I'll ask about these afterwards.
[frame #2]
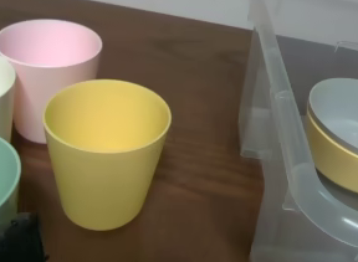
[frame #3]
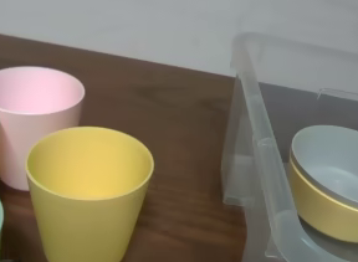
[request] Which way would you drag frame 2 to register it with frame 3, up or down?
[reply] down
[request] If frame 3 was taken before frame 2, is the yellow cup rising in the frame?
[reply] yes
